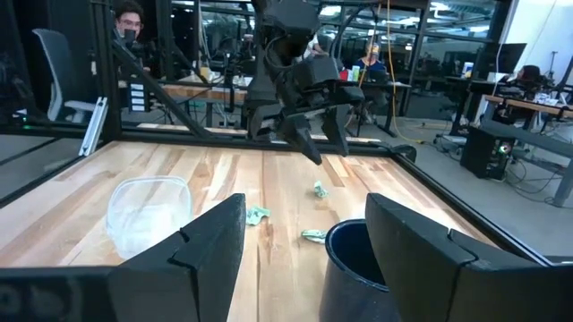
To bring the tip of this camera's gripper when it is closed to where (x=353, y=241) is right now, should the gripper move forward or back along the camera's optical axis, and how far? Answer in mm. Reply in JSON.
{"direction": "forward", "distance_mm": 114}

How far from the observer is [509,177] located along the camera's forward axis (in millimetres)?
3073

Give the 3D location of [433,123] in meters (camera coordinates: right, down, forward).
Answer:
(2.500, -0.595, 4.840)

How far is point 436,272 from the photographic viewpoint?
67 mm

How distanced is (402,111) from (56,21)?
4.558 m

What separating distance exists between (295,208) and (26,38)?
4.032 meters

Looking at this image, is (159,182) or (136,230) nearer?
(136,230)

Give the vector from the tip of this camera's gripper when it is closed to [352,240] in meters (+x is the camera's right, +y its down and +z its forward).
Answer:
(0.041, 0.043, 0.113)

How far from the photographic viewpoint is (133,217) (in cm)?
40.4

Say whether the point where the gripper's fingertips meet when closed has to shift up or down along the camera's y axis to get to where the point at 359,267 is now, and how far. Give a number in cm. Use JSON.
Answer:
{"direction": "down", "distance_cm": 6.9}

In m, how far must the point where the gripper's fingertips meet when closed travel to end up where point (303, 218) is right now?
0.352

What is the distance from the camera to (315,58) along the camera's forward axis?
1.249 feet

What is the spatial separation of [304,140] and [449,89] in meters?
4.691

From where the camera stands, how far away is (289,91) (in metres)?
0.404

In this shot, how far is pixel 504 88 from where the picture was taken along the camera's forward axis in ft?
10.717

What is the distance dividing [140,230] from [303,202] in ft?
0.836

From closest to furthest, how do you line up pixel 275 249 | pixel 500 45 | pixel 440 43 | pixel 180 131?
1. pixel 275 249
2. pixel 180 131
3. pixel 500 45
4. pixel 440 43

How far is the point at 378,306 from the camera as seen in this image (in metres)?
0.182

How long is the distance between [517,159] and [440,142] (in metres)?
0.832

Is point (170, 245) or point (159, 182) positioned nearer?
point (170, 245)

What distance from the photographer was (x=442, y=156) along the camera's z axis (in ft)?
11.875

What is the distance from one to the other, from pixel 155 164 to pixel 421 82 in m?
4.530

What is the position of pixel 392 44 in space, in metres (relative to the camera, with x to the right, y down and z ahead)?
(1.547, -1.647, 4.134)

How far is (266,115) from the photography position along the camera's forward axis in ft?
1.298

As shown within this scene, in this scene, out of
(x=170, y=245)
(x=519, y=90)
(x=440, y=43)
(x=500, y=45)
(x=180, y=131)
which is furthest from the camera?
(x=440, y=43)

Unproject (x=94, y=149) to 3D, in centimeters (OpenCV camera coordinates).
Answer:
(-41.5, -2.1, 63.0)

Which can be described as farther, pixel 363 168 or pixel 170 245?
pixel 363 168
